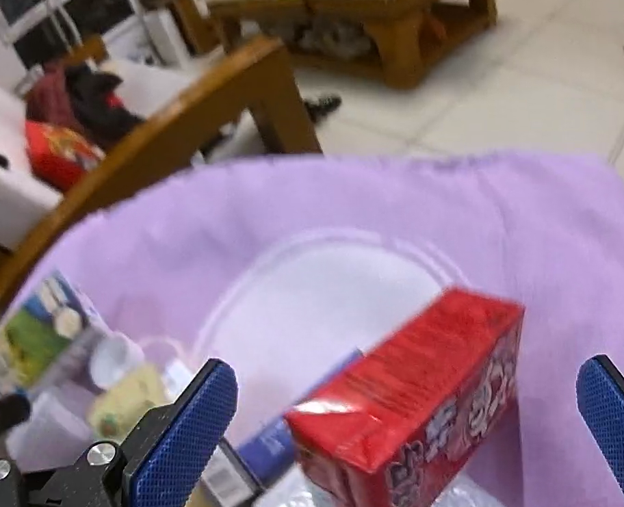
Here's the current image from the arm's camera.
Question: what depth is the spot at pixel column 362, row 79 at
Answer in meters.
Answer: around 1.76 m

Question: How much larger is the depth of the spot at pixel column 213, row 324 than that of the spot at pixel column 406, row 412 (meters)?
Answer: around 0.13 m

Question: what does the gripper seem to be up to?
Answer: reaching for a carton

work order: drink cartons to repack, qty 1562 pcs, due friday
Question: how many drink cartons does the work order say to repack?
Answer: 1562 pcs

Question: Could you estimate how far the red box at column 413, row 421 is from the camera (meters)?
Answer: around 0.10 m

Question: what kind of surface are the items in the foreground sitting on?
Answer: a table with a light purple cloth

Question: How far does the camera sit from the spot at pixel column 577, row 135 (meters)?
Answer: around 1.19 m

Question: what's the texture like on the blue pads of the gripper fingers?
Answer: small raised bumps or a fine grid

